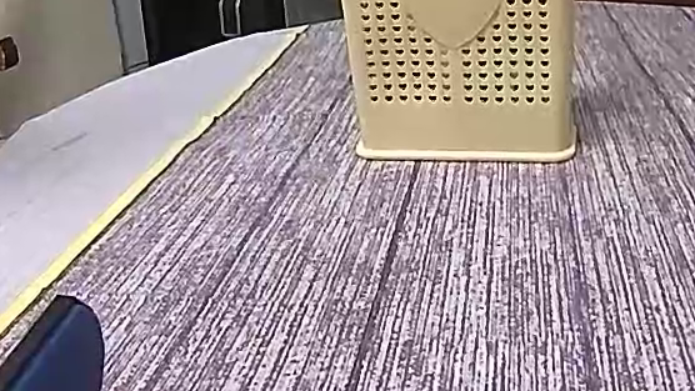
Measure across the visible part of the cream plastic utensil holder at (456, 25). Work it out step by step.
True span ≈ 13.0 cm
Edge pixels: (345, 25), (571, 27)
Span in pixels = sqrt((571 - 345)^2 + (27 - 25)^2) = 226 px
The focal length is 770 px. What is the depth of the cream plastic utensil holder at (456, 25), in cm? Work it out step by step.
Depth = focal length * true span / span in pixels = 770 * 13.0 / 226 = 44.3 cm
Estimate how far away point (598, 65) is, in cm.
62.5
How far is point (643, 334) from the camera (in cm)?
27.4
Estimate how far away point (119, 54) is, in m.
1.252
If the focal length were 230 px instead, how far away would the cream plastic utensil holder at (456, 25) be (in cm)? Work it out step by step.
Depth = focal length * true span / span in pixels = 230 * 13.0 / 226 = 13.2 cm
